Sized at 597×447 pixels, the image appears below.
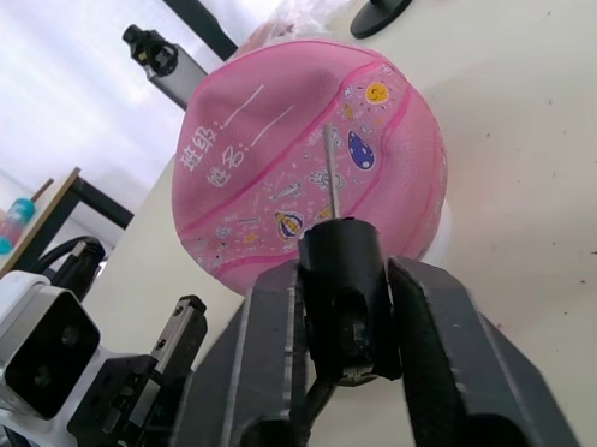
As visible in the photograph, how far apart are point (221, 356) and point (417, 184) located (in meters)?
0.193

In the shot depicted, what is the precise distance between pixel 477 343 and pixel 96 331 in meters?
0.181

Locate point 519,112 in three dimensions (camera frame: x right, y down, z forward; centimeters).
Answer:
(15.3, -7.7, 32.7)

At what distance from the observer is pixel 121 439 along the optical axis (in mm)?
193

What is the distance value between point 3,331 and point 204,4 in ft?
3.169

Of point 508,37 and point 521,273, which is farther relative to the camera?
point 508,37

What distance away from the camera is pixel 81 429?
0.189 metres

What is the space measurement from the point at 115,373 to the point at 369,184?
0.513 feet

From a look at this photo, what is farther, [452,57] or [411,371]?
[452,57]

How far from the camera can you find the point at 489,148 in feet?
1.072

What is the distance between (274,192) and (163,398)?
0.490ft

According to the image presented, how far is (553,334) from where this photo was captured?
220 millimetres

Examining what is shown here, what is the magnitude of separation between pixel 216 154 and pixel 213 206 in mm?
35

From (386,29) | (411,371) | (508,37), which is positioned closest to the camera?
(411,371)

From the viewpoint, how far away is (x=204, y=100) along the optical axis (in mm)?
302

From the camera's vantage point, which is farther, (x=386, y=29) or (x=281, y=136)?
(x=386, y=29)

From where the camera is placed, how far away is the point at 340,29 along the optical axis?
0.659 m

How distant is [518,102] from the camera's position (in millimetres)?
333

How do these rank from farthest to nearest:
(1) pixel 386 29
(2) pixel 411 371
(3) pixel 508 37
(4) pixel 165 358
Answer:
(1) pixel 386 29 > (3) pixel 508 37 > (4) pixel 165 358 > (2) pixel 411 371

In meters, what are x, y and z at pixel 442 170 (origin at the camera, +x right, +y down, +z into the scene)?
(0.078, -0.028, 0.254)

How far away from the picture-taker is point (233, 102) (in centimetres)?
29.6

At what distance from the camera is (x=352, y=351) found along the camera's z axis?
0.083 metres

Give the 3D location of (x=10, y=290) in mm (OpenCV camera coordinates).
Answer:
(-119, 28, 192)
